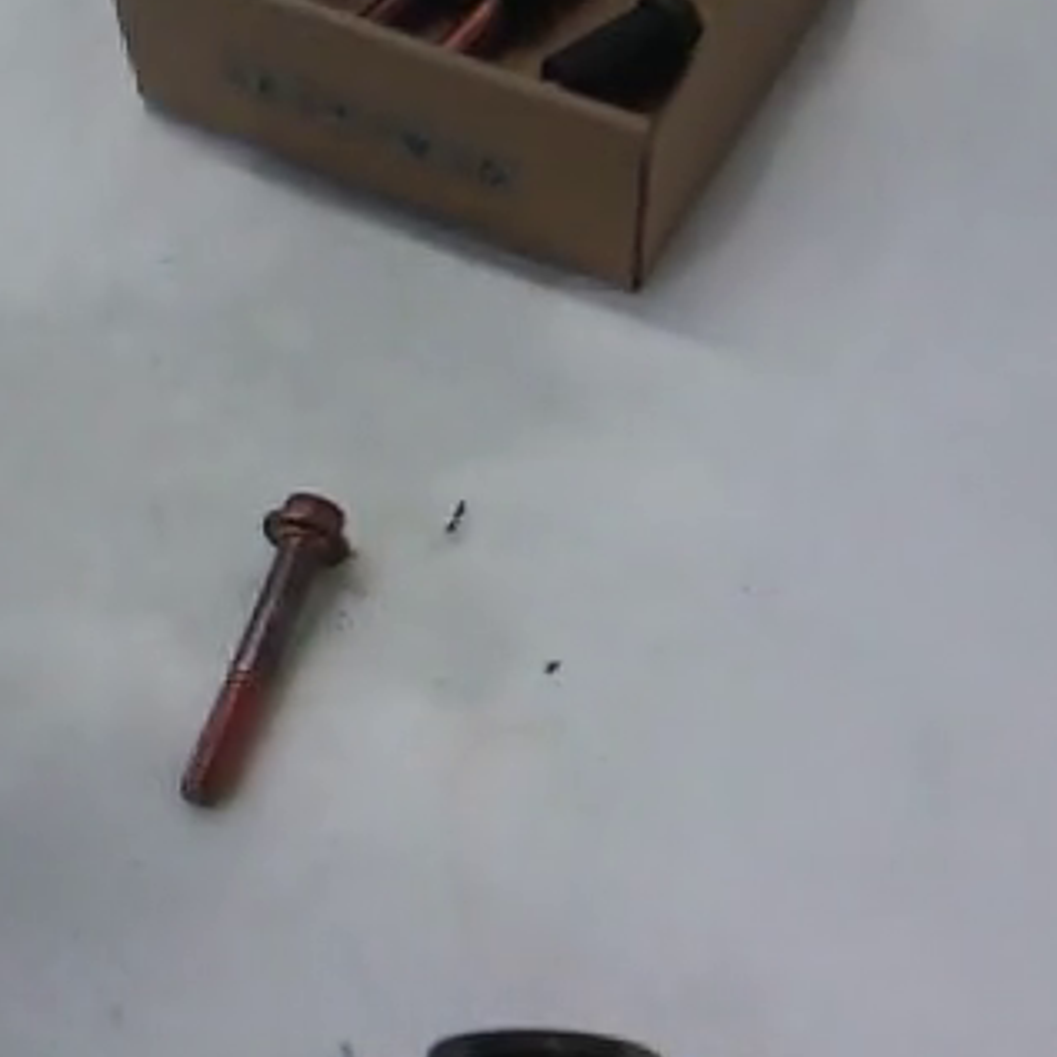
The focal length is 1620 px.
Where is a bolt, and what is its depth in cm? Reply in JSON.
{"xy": [305, 531], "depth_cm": 36.7}
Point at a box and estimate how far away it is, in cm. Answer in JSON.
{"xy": [571, 181], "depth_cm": 39.3}
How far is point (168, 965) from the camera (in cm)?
32.8
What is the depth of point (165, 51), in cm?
41.9
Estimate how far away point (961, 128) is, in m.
0.442
